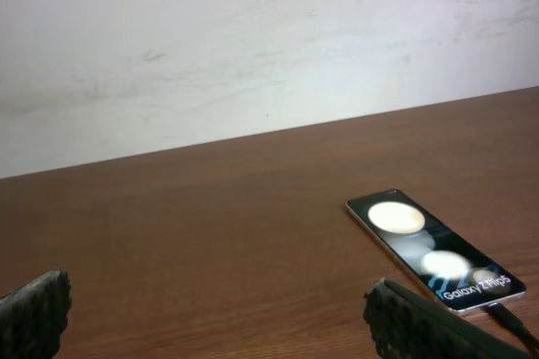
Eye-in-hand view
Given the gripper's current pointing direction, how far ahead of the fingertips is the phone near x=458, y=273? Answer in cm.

14.8

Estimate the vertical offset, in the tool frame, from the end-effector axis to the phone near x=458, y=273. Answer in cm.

down: 12.6

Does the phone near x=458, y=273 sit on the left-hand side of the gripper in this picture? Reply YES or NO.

NO.

